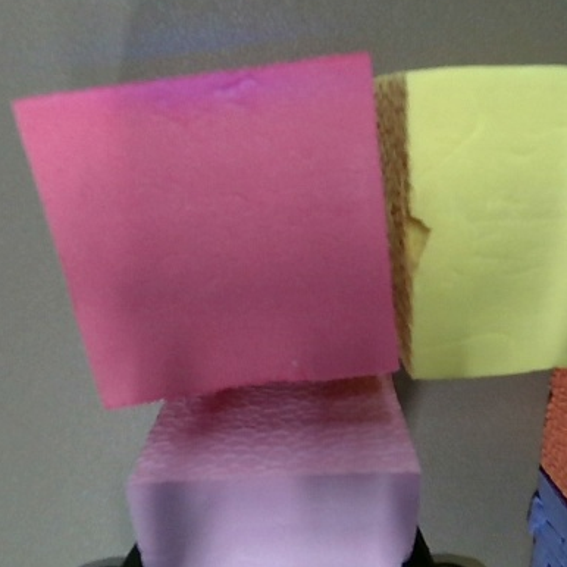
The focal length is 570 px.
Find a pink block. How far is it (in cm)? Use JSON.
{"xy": [213, 206], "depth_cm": 9.7}
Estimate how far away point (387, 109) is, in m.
0.106
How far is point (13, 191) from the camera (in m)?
0.153
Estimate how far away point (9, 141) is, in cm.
14.9
